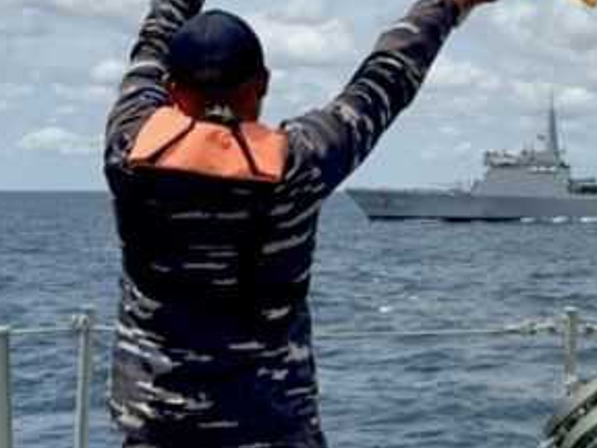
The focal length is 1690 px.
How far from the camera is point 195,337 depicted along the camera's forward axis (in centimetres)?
246

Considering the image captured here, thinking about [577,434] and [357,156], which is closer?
[357,156]

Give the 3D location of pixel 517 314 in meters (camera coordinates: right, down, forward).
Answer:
(4.61, 1.91, 35.52)

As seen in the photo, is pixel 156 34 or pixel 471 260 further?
pixel 471 260

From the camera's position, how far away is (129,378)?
8.24 feet

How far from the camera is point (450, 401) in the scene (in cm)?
1846

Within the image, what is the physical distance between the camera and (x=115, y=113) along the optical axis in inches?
100

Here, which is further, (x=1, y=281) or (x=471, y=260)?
(x=471, y=260)

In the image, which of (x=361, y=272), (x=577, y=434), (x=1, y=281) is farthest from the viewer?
(x=361, y=272)

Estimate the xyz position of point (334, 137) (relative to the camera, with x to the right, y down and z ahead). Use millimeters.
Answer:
(52, -123, 2421)

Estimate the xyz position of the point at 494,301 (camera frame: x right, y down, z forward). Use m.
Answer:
(4.62, 1.84, 39.79)

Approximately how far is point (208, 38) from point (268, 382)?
51 cm

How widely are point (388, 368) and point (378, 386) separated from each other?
6.82ft

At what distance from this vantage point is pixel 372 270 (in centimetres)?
5133

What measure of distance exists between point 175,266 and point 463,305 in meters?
35.0

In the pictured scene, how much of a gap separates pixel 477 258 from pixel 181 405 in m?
57.6

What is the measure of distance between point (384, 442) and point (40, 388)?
17.8 feet

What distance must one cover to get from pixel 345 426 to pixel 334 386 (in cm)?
339

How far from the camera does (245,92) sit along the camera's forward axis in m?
2.47

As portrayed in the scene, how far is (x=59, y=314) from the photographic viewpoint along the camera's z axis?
31759mm

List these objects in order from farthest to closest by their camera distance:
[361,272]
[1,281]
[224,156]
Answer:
[361,272], [1,281], [224,156]

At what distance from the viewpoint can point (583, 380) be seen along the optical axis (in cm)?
309

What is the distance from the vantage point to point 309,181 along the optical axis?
7.85 ft
